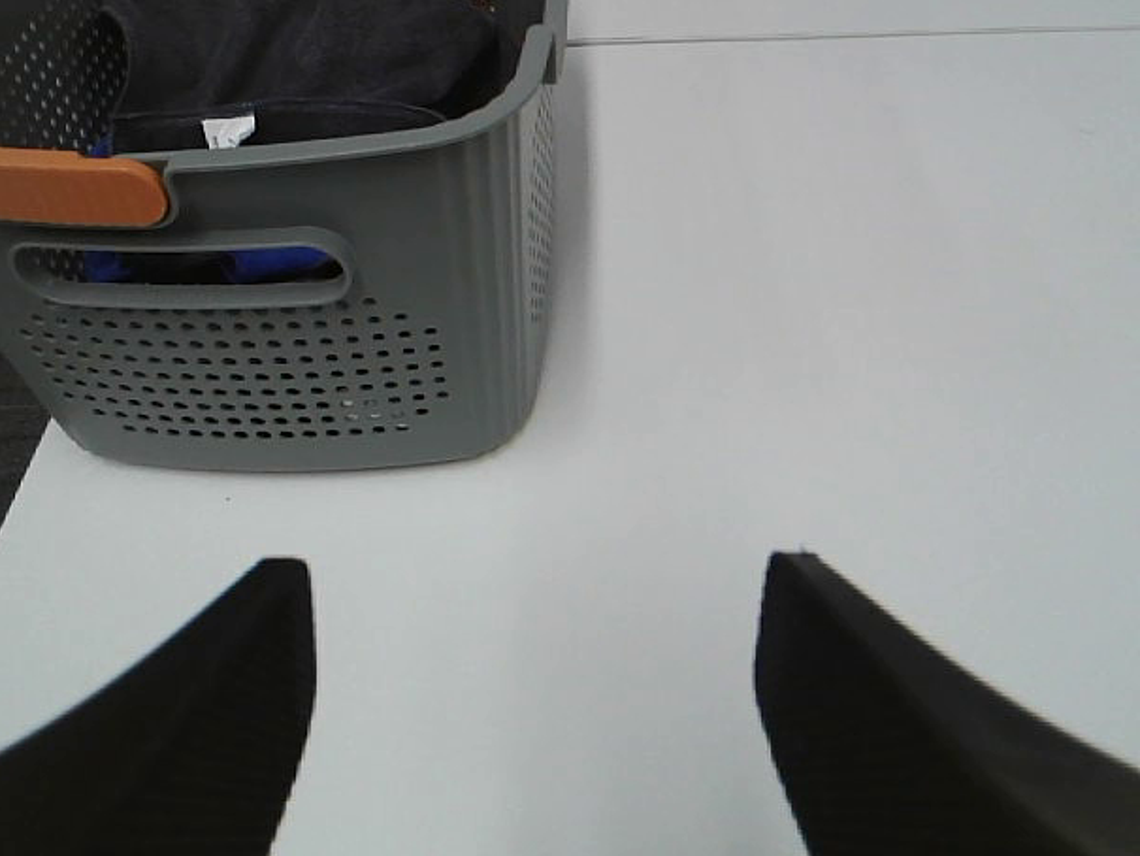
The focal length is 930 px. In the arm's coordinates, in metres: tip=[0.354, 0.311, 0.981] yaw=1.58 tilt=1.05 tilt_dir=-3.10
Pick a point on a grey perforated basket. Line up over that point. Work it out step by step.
Grey perforated basket: at (313, 344)
Going straight down, the gripper lands: below the picture
Gap right in the picture ≈ -0.092 m
Gap up in the picture ≈ 0.191 m
Picture right, in the arm's axes = (cos(yaw), sin(yaw)) = (cos(1.58), sin(1.58)) = (-0.009, 1.000)
Picture up, in the arm's axes = (-sin(yaw), cos(yaw)) = (-1.000, -0.009)
Move = gap right × picture right + gap up × picture up = -0.092 × (-0.009, 1.000) + 0.191 × (-1.000, -0.009) = (-0.190, -0.094) m
New position = tip + move = (0.354, 0.311) + (-0.190, -0.094) = (0.164, 0.217) m
Distance to move = √((-0.190)² + (-0.094)²) = 0.212 m
Lined up to begin with (within 0.02 m)? 0.212 ≥ 0.02, so no
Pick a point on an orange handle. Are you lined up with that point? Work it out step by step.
Orange handle: at (48, 181)
Going straight down, the gripper lands: below the picture
Gap right in the picture ≈ -0.154 m
Gap up in the picture ≈ 0.182 m
Picture right, in the arm's axes = (cos(yaw), sin(yaw)) = (cos(1.58), sin(1.58)) = (-0.009, 1.000)
Picture up, in the arm's axes = (-sin(yaw), cos(yaw)) = (-1.000, -0.009)
Move = gap right × picture right + gap up × picture up = -0.154 × (-0.009, 1.000) + 0.182 × (-1.000, -0.009) = (-0.181, -0.156) m
New position = tip + move = (0.354, 0.311) + (-0.181, -0.156) = (0.173, 0.155) m
Distance to move = √((-0.181)² + (-0.156)²) = 0.239 m
Lined up (within 0.02 m)? 0.239 ≥ 0.02, so no
